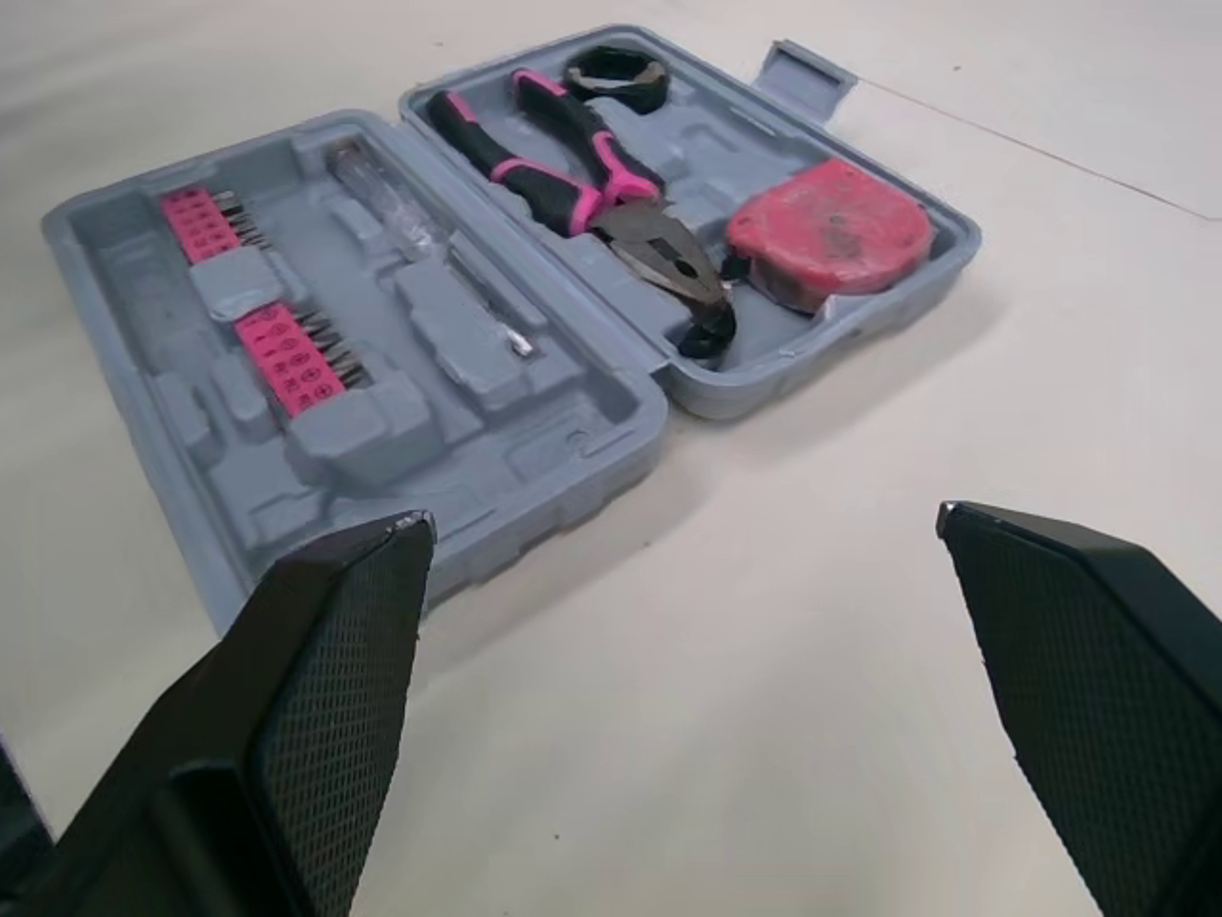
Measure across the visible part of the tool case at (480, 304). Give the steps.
Real span: about 24.4 cm
Edge pixels: (136, 450), (848, 149)
Span in pixels = sqrt((848 - 136)^2 + (450 - 149)^2) = 773 px
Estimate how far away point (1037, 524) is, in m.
0.085
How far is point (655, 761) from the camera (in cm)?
15.8
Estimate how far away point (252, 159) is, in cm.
27.0
